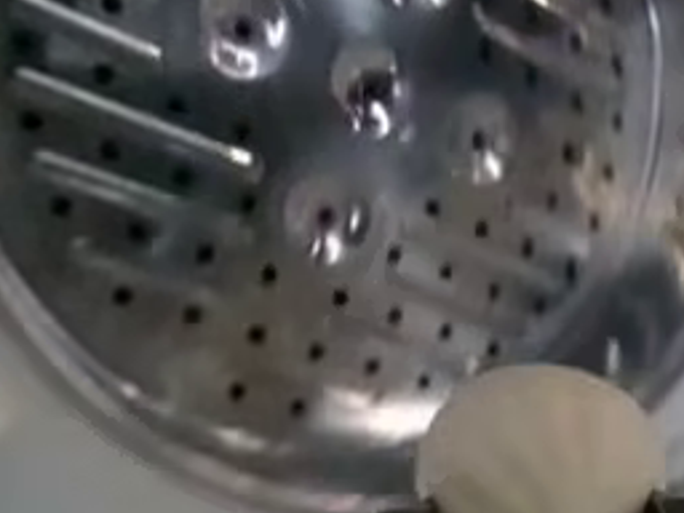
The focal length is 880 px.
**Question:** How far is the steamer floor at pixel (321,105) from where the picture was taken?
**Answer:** 34.8 cm

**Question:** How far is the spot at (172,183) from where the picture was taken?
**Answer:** 33.5 cm

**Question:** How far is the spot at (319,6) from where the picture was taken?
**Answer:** 34.3 cm

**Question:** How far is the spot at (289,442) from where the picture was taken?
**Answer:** 35.6 cm

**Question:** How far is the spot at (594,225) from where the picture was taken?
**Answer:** 39.2 cm

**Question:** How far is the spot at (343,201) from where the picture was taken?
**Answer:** 35.4 cm

